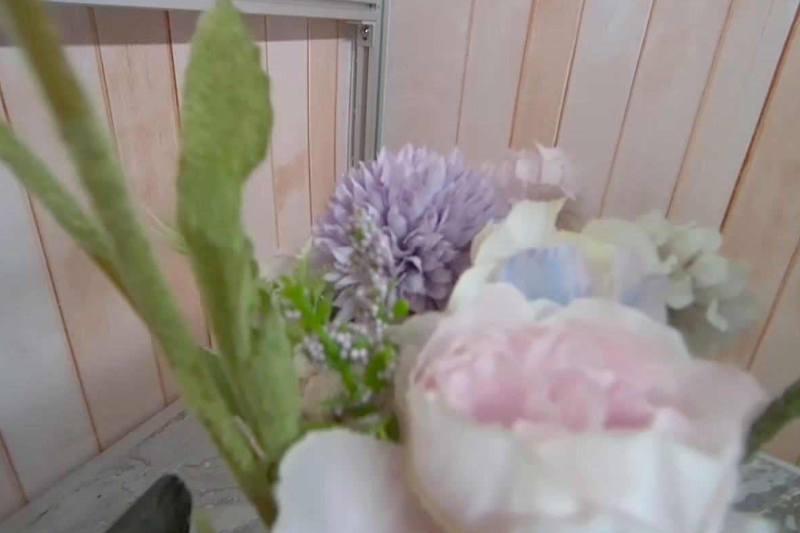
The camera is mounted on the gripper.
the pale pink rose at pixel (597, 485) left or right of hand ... right
